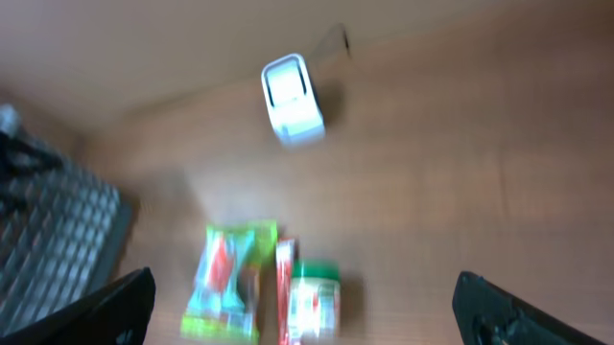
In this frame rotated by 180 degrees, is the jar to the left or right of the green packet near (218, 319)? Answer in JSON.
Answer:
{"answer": "left"}
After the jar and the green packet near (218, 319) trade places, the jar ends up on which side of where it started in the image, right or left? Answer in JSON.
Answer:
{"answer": "left"}
